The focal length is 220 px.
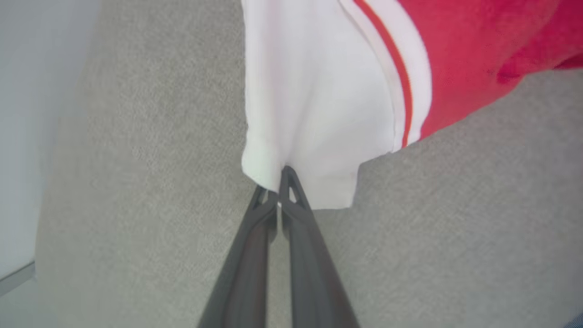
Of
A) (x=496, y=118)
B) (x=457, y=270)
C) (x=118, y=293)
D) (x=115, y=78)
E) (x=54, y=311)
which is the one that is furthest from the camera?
(x=54, y=311)

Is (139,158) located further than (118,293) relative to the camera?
No

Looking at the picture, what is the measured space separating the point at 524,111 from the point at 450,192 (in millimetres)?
64

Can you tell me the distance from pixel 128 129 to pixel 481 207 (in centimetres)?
27.2

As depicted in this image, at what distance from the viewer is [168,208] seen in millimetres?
186

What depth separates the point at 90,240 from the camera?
8.59 inches

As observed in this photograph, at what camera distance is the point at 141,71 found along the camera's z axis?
177 millimetres

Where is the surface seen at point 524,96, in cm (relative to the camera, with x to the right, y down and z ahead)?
(13.8, -3.6, 12.5)

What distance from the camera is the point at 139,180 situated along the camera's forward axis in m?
0.190

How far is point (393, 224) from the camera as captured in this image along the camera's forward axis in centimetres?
15.1

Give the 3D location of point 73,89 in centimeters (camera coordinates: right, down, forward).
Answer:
(-20.6, -6.4, 20.2)

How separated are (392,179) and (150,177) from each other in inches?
7.48

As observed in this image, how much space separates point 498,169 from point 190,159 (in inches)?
8.36

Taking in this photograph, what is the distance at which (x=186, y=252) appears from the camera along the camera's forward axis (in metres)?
0.189

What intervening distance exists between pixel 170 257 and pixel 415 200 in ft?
0.668

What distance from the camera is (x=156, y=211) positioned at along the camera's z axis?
19.0 cm

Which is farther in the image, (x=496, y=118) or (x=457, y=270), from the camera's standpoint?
(x=457, y=270)

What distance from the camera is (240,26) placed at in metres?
0.151

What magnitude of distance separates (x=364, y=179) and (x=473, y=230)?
81 mm

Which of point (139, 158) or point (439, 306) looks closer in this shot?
point (439, 306)

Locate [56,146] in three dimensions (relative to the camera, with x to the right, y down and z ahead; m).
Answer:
(-0.241, -0.010, 0.218)

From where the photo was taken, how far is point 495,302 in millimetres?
154

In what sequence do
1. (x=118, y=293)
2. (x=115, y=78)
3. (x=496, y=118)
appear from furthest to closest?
(x=118, y=293) > (x=115, y=78) > (x=496, y=118)
